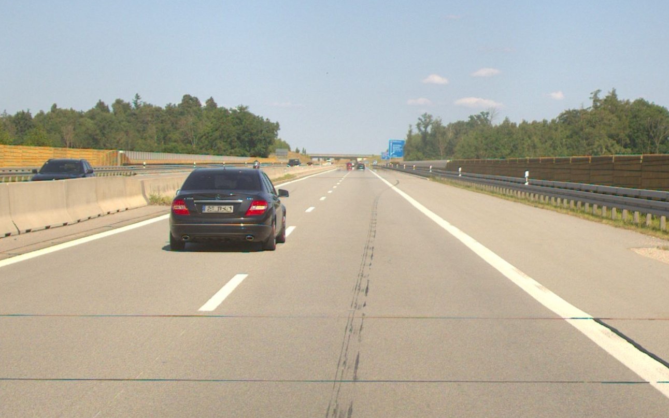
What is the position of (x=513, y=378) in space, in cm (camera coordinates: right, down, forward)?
(123, 116, 1223)

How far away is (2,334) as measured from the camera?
1499cm

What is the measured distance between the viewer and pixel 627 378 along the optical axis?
1239cm

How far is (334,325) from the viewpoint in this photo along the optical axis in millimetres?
16095

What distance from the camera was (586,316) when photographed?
17155 mm

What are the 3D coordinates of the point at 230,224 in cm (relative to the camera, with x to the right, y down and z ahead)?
(-157, 23, 2689)

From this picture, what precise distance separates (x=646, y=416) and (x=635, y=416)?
64 mm

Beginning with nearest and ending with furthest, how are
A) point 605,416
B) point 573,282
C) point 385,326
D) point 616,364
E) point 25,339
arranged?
point 605,416 < point 616,364 < point 25,339 < point 385,326 < point 573,282

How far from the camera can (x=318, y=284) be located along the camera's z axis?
21.3m

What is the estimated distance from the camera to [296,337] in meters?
15.0

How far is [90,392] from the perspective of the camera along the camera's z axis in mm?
11427

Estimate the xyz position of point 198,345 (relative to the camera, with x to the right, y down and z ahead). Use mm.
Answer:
(-1094, 1092, 14338)

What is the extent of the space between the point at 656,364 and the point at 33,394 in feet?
15.3

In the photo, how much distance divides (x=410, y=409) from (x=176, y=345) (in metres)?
3.89

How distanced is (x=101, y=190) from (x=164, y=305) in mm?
26626

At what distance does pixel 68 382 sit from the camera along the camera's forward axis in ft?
39.5

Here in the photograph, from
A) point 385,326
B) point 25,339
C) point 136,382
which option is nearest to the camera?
point 136,382

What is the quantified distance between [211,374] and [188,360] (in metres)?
0.86

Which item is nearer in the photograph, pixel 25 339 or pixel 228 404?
pixel 228 404

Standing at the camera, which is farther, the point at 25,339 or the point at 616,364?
the point at 25,339

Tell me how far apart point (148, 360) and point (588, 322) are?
491 cm

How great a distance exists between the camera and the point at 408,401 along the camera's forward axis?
11.1m

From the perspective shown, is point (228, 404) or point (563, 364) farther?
point (563, 364)
